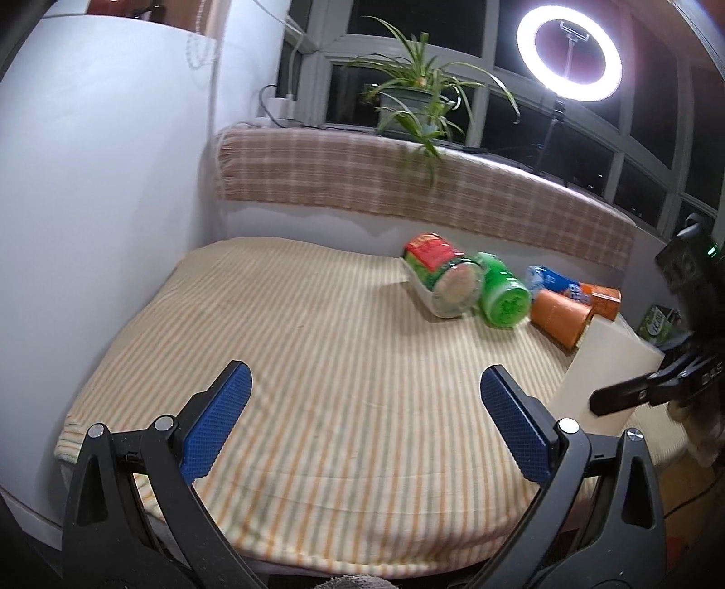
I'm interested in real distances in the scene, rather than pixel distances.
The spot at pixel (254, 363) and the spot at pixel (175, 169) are 0.347m apart.
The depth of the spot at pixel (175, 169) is 0.347m.
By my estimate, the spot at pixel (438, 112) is 0.354m from the camera.
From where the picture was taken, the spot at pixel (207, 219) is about 0.478m away.
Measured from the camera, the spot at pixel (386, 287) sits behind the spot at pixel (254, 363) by 0.147m.
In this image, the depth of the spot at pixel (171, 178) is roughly 0.346m.
